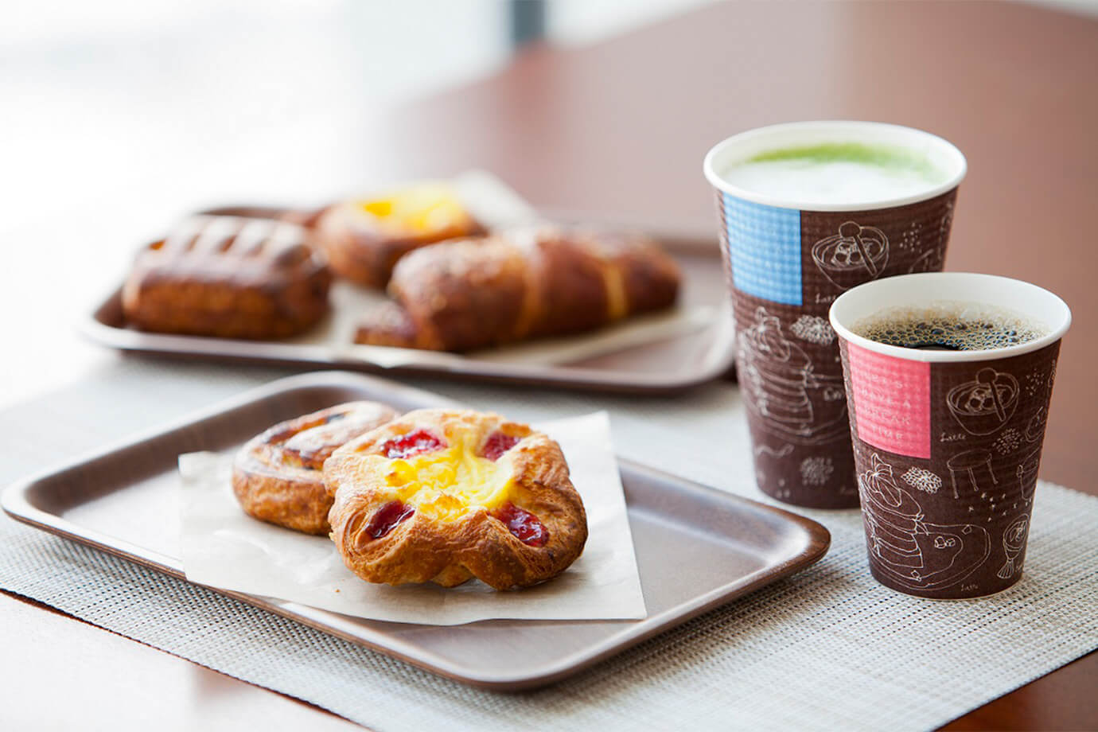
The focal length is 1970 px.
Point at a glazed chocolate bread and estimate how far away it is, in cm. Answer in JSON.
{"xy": [227, 280], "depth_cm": 95.4}
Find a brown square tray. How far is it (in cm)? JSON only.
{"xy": [577, 373], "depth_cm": 88.2}
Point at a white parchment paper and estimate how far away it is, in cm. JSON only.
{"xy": [340, 589], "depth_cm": 70.5}
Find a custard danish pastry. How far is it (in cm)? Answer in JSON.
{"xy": [453, 502], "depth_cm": 70.4}
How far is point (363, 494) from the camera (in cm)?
70.4
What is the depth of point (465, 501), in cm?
70.7
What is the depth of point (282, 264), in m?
0.968
